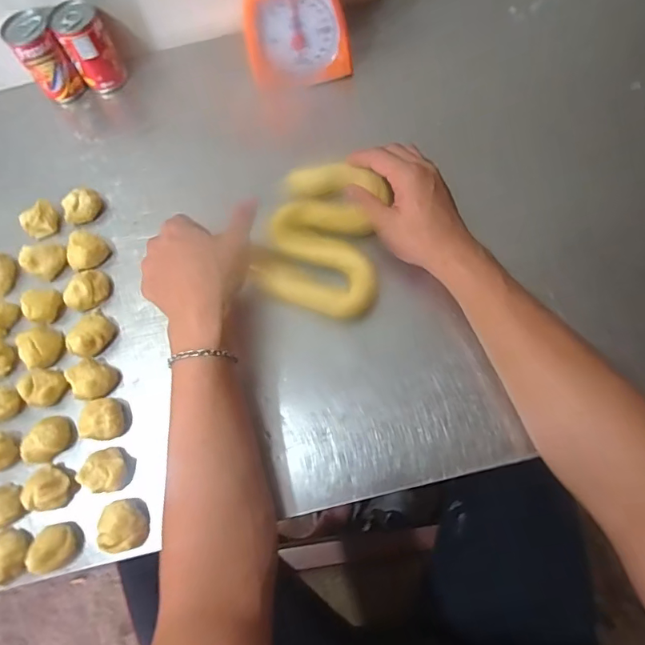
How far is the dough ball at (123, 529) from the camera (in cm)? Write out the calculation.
Edges: (122, 499), (122, 552)
Real size ≈ 4.8 cm
Apparent size = 552 - 499 = 53 px
Focal length ≈ 460 px
Distance = focal length · real size / apparent size = 460 · 4.8 / 53 = 41.7 cm
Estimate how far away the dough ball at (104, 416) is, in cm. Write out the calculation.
Edges: (77, 421), (126, 421)
Real size ≈ 4.8 cm
Apparent size = 126 - 77 = 49 px
Distance = focal length · real size / apparent size = 460 · 4.8 / 49 = 45.1 cm
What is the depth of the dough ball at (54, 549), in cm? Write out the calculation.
Edges: (26, 569), (79, 529)
Real size ≈ 6.1 cm
Apparent size = √((79 - 26)² + (569 - 529)²) = 66 px
Distance = focal length · real size / apparent size = 460 · 6.1 / 66 = 42.5 cm
